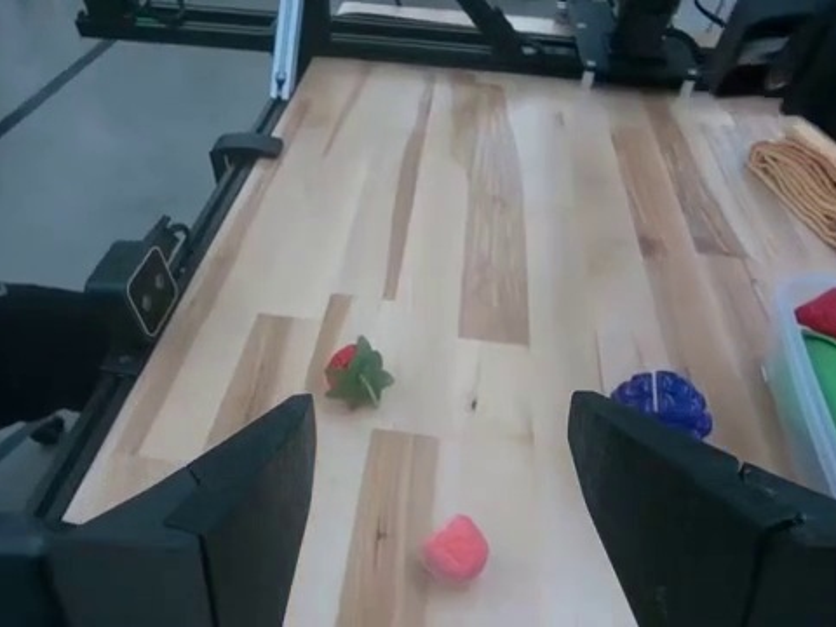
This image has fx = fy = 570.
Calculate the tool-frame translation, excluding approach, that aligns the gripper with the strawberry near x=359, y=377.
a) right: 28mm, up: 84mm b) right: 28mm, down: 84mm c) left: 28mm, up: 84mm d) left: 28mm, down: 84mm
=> d
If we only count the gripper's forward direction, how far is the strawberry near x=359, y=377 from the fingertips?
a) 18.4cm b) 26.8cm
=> a
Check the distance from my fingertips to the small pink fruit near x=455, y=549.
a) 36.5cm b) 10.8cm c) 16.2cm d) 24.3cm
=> c
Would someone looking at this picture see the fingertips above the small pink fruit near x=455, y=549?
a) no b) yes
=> b
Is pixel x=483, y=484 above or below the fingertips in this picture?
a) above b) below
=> b
